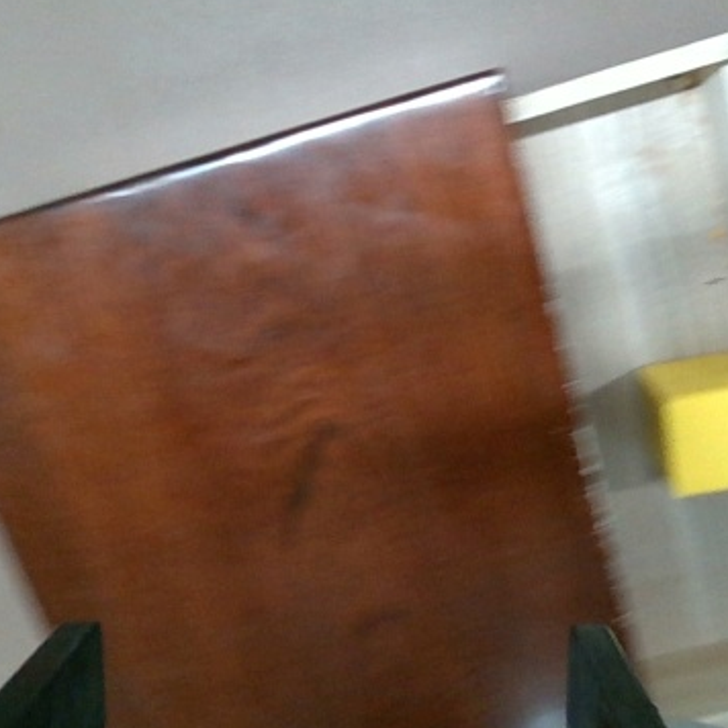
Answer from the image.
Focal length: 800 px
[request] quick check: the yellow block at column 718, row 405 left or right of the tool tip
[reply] right
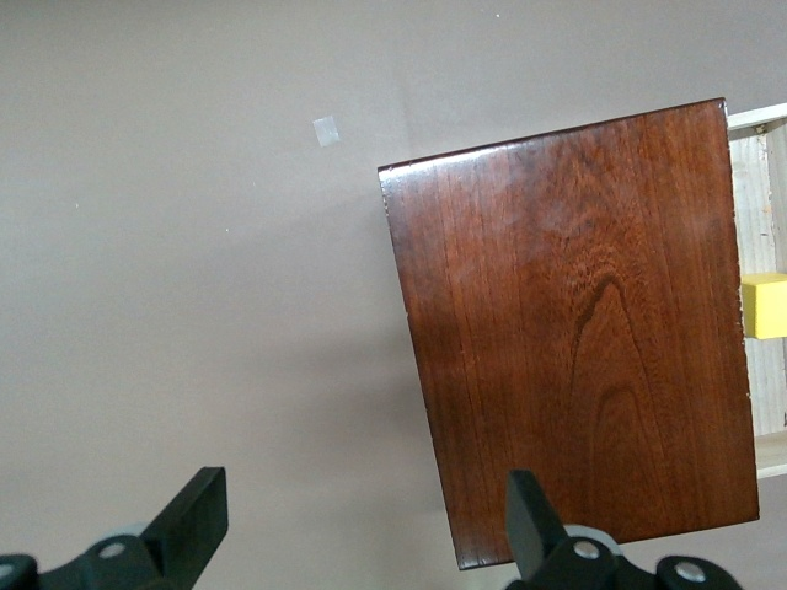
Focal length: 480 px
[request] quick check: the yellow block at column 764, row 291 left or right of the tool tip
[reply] right
